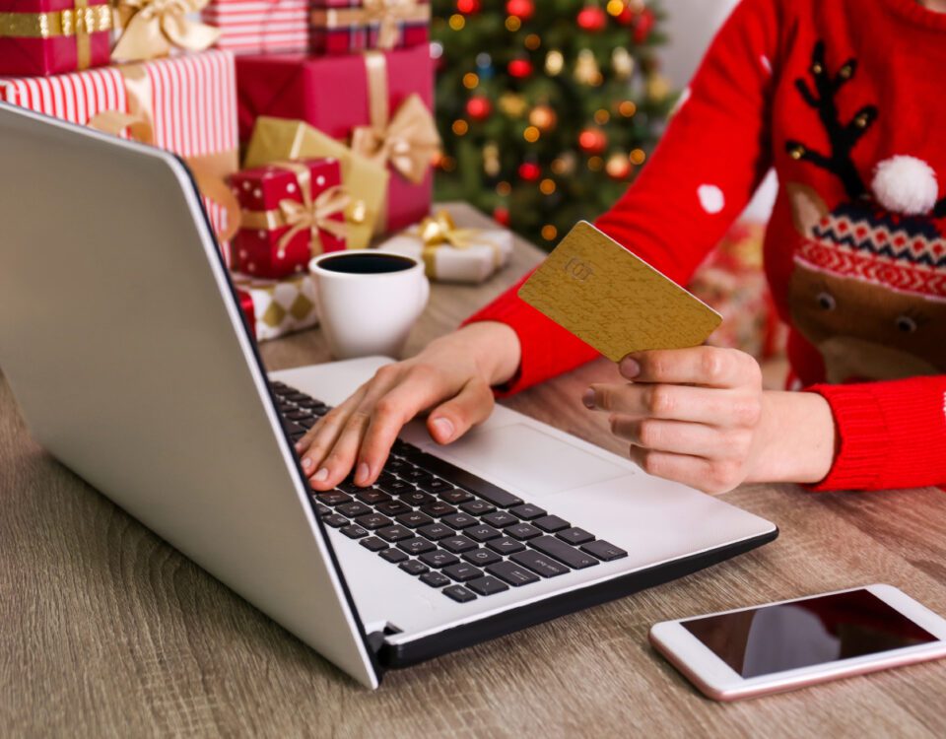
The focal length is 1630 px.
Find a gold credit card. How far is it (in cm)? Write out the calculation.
Pixel: (615, 298)
Edges: (538, 268), (708, 335)
Size in the image = √((708 − 538)² + (335 − 268)²) = 183 px
True size ≈ 9.6 cm
Distance from the camera = focal length × true size / size in the image = 1630 × 9.6 / 183 = 85.5 cm
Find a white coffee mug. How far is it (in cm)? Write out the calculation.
Pixel: (369, 301)
Edges: (318, 306), (430, 294)
Size in the image = √((430 − 318)² + (306 − 294)²) = 113 px
True size ≈ 7.8 cm
Distance from the camera = focal length × true size / size in the image = 1630 × 7.8 / 113 = 112.5 cm
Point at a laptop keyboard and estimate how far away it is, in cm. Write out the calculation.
Pixel: (446, 521)
Edges: (284, 424), (621, 557)
Size in the image = √((621 − 284)² + (557 − 424)²) = 362 px
True size ≈ 19.3 cm
Distance from the camera = focal length × true size / size in the image = 1630 × 19.3 / 362 = 86.9 cm
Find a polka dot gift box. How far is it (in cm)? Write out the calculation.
Pixel: (288, 216)
Edges: (240, 271), (336, 160)
Size in the image = √((336 − 240)² + (271 − 160)²) = 147 px
True size ≈ 11.2 cm
Distance from the camera = focal length × true size / size in the image = 1630 × 11.2 / 147 = 124.2 cm
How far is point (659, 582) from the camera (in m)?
0.85
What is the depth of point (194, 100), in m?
1.23
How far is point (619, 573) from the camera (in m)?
0.83
